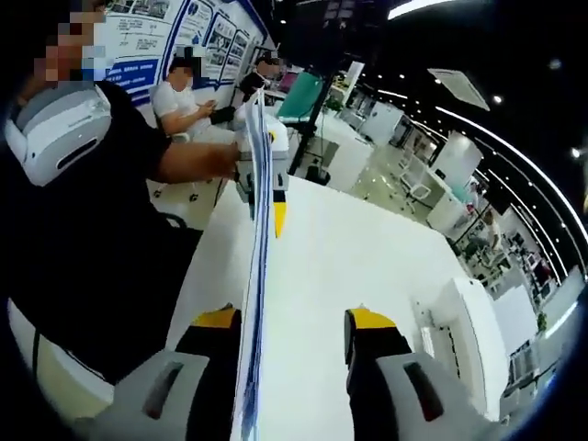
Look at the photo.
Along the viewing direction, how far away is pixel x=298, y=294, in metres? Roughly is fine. Maybe 0.37 metres.
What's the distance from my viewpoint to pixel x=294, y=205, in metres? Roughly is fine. 0.58 metres or so.
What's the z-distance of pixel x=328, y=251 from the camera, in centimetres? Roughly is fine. Looks like 49 centimetres.
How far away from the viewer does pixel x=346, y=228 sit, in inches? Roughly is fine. It's 23 inches away.
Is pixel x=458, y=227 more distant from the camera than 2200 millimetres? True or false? true
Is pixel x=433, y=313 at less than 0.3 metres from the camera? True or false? false
